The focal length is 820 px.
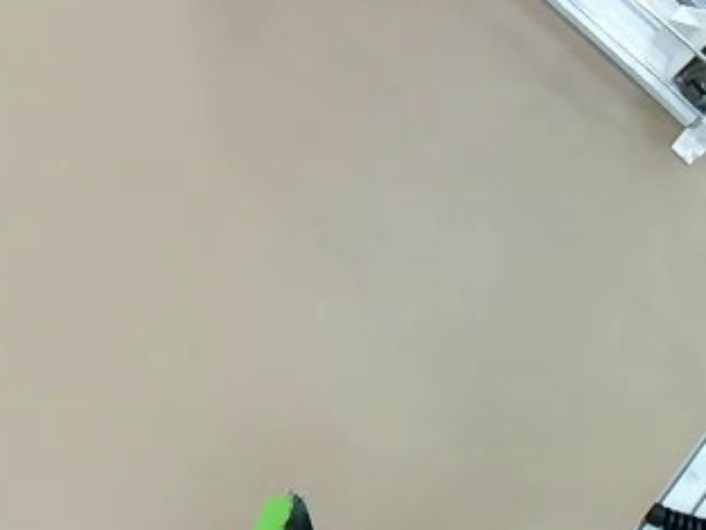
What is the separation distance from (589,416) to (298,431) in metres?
0.173

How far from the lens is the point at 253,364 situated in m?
0.464

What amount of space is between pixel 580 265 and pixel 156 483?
28.3 centimetres

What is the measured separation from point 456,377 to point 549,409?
2.33 inches

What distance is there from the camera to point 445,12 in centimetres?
49.8

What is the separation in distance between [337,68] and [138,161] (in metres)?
0.131

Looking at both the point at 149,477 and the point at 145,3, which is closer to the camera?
the point at 149,477

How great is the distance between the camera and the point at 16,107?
1.562 feet

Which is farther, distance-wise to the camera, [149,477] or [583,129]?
[583,129]

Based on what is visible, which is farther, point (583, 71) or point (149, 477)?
point (583, 71)

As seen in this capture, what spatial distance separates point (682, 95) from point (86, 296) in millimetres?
388

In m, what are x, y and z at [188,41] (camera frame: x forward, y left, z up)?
(0.486, 0.104, 0.136)

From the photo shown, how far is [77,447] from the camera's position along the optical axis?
0.452 meters

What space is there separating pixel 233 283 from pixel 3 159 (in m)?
0.165

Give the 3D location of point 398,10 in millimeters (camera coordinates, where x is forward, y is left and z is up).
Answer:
(496, -25, 159)

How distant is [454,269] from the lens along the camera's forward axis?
477 mm

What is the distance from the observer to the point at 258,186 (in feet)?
1.565

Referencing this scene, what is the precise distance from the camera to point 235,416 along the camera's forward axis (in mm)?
459

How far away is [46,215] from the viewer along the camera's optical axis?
46.8cm

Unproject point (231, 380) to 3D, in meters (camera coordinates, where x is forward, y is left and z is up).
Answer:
(0.462, 0.070, -0.065)

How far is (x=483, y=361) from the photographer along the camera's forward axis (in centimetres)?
47.1
